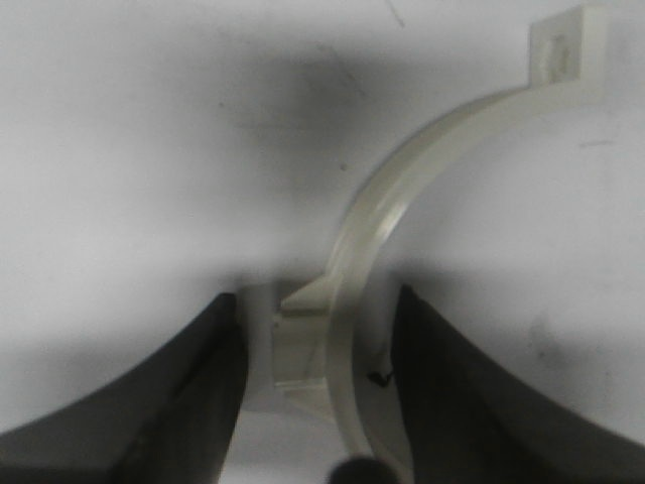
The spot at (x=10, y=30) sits 0.110 m from the camera.
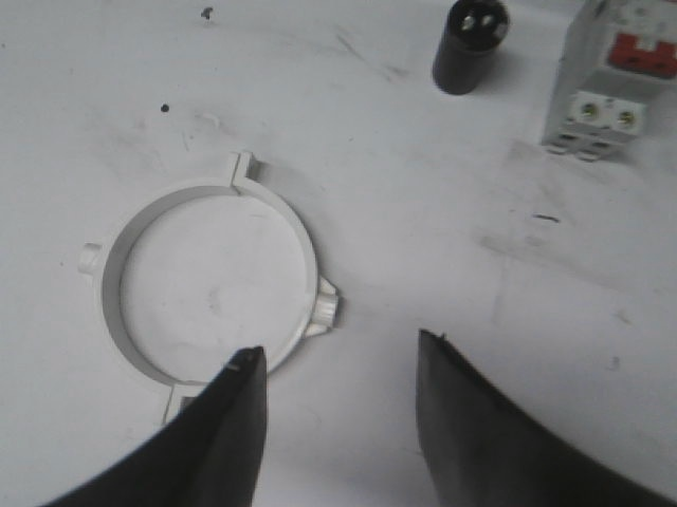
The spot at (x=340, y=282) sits 0.297 m from the camera.
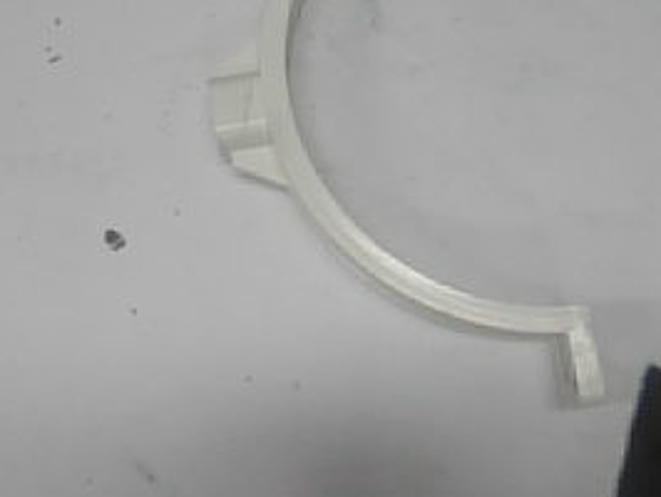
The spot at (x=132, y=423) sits 0.272 m from the camera.
